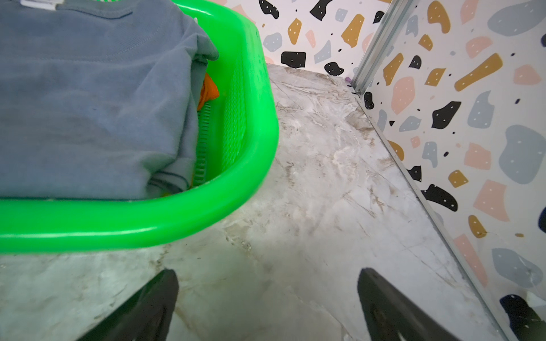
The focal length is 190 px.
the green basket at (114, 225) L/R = left
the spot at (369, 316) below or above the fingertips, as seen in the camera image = below
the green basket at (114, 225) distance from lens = 63 millimeters
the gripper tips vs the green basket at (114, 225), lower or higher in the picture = lower
